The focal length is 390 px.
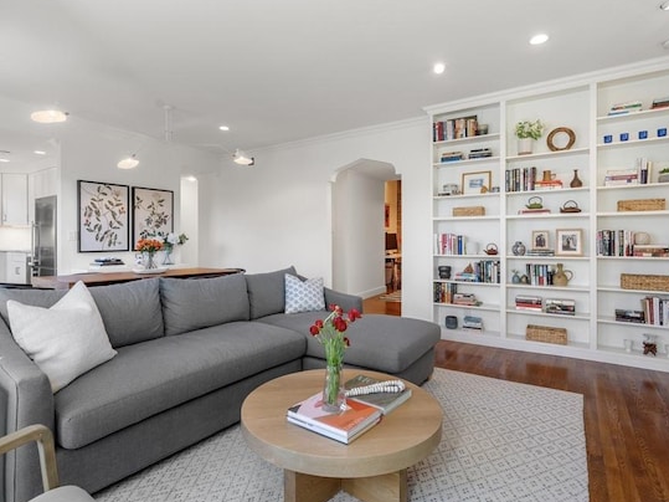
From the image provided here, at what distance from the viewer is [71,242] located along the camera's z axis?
4.87 meters

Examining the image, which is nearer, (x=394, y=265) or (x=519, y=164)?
(x=519, y=164)

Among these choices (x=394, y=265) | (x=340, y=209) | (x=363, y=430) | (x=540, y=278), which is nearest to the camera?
(x=363, y=430)

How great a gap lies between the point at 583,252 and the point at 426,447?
3.27 m

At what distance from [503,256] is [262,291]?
8.32ft

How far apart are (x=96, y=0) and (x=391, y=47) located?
6.83ft

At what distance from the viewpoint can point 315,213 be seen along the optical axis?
592 centimetres

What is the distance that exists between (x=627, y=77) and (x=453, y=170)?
177cm

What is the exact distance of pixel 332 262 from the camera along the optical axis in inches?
235

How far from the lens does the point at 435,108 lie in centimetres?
448

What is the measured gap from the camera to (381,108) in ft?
14.9

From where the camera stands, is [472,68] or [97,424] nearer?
[97,424]

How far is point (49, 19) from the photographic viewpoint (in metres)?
2.61

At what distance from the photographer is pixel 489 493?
180cm

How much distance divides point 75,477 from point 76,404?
0.30 meters

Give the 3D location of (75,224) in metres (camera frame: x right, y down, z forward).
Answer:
(-3.31, -0.34, 4.89)

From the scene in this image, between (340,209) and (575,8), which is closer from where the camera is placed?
(575,8)

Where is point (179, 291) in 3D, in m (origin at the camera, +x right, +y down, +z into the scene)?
(-1.14, 0.30, 2.84)

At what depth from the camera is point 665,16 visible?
108 inches

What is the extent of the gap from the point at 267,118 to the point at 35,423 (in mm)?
4081

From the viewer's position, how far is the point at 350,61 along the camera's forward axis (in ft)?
10.9

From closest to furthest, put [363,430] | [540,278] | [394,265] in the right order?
[363,430] < [540,278] < [394,265]

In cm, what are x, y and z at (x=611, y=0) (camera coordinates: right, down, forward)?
(180, -163, 254)
